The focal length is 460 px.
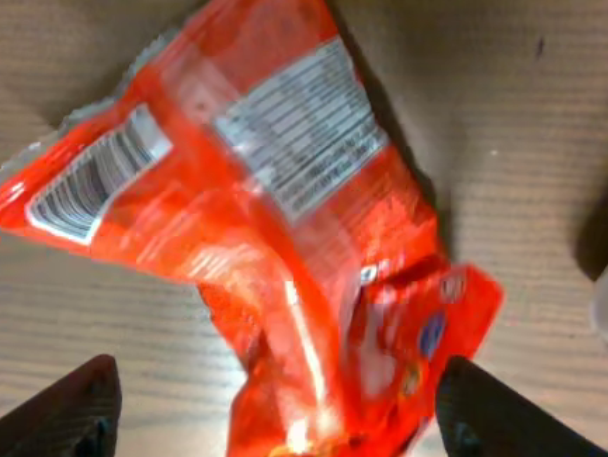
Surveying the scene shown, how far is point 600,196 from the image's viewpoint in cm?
15.1

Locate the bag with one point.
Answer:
(259,220)

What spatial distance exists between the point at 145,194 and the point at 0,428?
6.1 cm

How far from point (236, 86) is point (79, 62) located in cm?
5.8

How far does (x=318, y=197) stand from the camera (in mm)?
119

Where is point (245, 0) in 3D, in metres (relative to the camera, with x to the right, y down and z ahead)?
(-0.015, -0.058, 0.114)

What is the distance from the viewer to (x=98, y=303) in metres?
0.171

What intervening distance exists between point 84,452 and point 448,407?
7.0cm

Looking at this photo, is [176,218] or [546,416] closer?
[546,416]

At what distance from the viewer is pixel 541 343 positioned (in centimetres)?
17.6

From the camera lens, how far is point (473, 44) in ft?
0.432

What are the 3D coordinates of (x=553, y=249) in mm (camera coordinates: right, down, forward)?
(84, 7, 159)

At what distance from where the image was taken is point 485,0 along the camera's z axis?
127 mm

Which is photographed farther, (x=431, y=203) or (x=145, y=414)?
(x=145, y=414)

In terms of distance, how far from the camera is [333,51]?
0.123m

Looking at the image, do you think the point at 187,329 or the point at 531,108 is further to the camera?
the point at 187,329

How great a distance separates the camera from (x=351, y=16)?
5.06 inches
